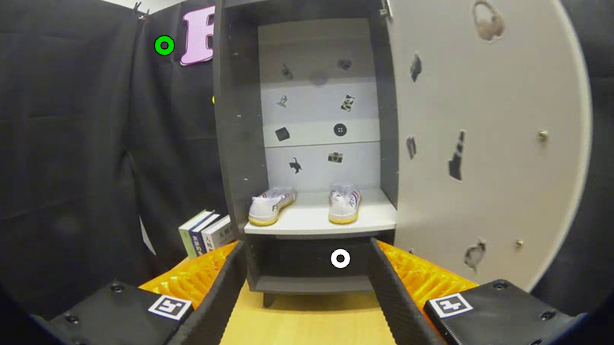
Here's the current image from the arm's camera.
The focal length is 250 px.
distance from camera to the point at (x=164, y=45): 33.0 inches
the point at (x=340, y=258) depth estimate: 29.3 inches
